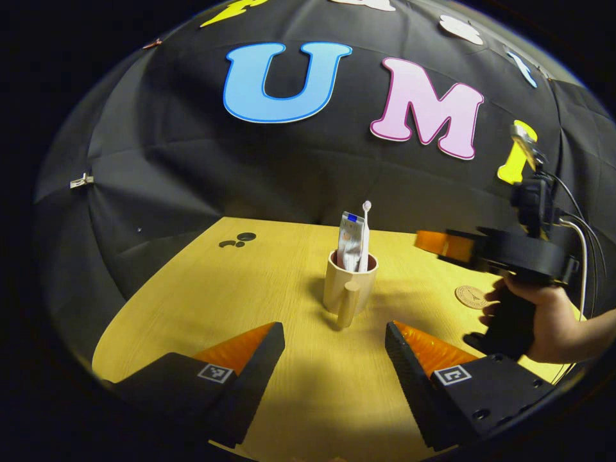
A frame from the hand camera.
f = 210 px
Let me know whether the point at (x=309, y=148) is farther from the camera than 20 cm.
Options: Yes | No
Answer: Yes
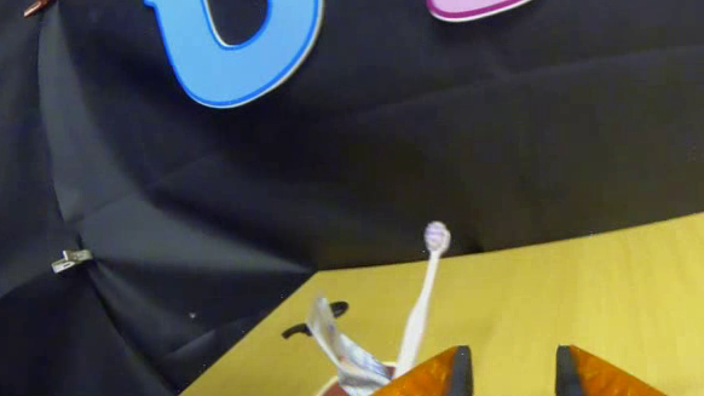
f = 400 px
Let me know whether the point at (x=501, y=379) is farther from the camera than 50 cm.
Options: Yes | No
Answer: No
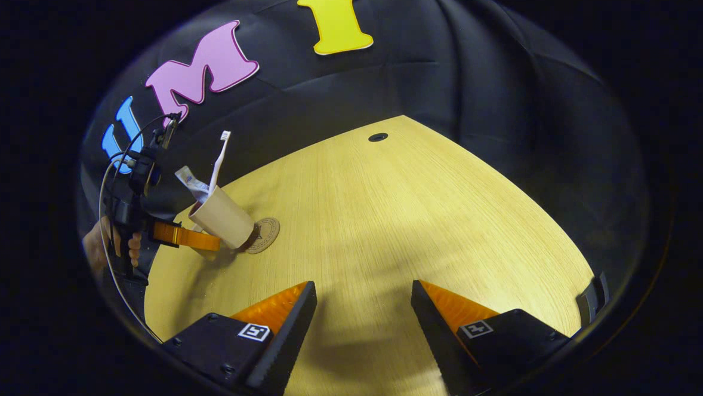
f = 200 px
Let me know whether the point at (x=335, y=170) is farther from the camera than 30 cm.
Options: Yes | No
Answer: Yes
